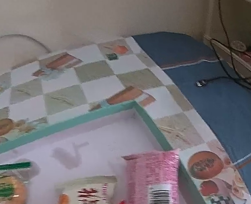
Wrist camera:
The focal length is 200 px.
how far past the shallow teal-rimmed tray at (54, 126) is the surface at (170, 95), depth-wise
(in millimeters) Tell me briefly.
Roughly 88 millimetres farther from the camera.

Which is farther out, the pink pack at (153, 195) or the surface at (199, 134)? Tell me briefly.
Farther: the surface at (199, 134)

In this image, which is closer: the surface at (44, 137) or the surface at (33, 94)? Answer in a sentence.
The surface at (44, 137) is the nearer one.

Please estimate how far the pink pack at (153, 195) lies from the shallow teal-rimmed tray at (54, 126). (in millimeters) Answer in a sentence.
It's about 149 millimetres.

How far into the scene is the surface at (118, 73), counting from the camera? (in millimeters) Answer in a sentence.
The camera is 373 millimetres from the surface at (118, 73).

